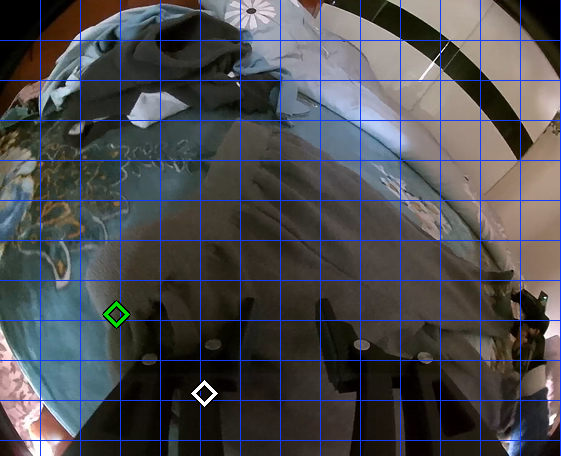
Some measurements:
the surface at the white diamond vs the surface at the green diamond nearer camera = the surface at the white diamond
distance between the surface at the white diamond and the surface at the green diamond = 6.7 centimetres
